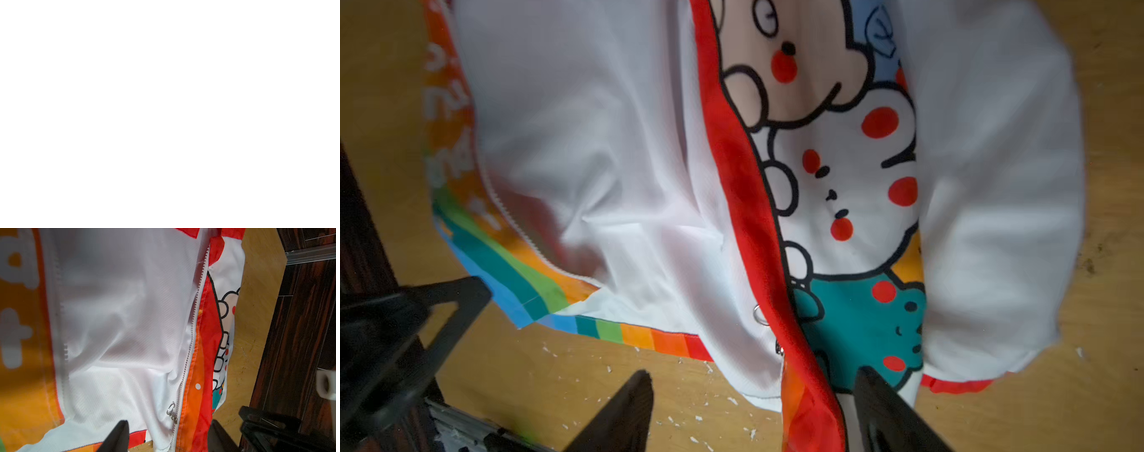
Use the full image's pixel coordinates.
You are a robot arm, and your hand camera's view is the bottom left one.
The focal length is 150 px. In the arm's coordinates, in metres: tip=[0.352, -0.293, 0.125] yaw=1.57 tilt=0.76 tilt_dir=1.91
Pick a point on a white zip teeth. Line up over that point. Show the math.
White zip teeth: at (194, 318)
Spot straight below the gripper: (104, 376)
Gap right in the picture ≈ 0.127 m
Gap up in the picture ≈ 0.054 m
Picture right, in the arm's axes = (cos(yaw), sin(yaw)) = (cos(1.57), sin(1.57)) = (0.001, 1.000)
Picture up, in the arm's axes = (-sin(yaw), cos(yaw)) = (-1.000, 0.001)
Move = gap right × picture right + gap up × picture up = 0.127 × (0.001, 1.000) + 0.054 × (-1.000, 0.001) = (-0.054, 0.127) m
Goal = tip + move = (0.352, -0.293) + (-0.054, 0.127) = (0.298, -0.166) m
Distance to move = √((-0.054)² + 0.127²) = 0.138 m
Lined up before moving (within 0.02 m)? 0.138 ≥ 0.02, so no
